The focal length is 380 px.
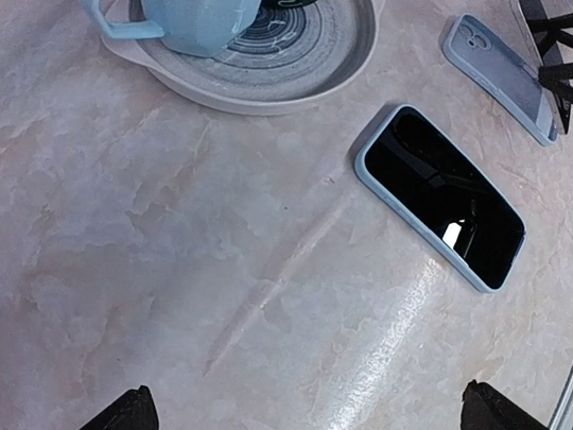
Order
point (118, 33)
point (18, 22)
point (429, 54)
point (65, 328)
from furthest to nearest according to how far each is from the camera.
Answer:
point (429, 54), point (18, 22), point (65, 328), point (118, 33)

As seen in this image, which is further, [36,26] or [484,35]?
[484,35]

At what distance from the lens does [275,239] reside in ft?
0.755

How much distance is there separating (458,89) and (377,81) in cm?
8.4

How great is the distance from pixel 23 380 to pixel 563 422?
0.450 m

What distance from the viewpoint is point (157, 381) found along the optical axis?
0.642 feet

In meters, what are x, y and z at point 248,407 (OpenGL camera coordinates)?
(-0.023, -0.115, -0.204)

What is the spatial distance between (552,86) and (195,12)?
26.0 centimetres

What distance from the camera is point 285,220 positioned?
0.767ft

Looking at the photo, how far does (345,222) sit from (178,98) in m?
0.138

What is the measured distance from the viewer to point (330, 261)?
0.235 meters

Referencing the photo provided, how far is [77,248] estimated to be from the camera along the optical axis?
201 mm

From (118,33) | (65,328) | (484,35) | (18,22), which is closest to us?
(118,33)

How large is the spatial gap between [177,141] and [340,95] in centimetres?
12.0

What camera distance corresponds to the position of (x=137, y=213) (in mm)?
214

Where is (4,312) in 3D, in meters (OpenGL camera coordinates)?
(-0.175, -0.058, -0.181)

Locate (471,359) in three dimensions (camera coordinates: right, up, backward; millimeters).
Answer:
(139, -108, -244)

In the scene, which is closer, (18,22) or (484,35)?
(18,22)

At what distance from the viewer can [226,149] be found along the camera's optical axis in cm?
23.5

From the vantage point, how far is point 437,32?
0.306 metres

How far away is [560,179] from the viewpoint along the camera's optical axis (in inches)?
12.14

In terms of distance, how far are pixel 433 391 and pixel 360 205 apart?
5.63 inches

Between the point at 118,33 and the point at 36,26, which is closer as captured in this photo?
the point at 118,33
